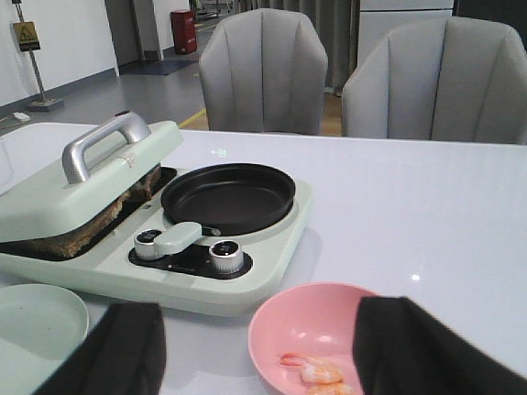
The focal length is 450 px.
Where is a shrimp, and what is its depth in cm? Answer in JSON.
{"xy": [319, 370], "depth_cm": 36.5}
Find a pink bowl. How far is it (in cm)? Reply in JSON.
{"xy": [309, 318], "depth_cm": 40.6}
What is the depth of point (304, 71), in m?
1.681
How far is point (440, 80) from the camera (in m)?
1.234
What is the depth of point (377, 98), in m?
1.252
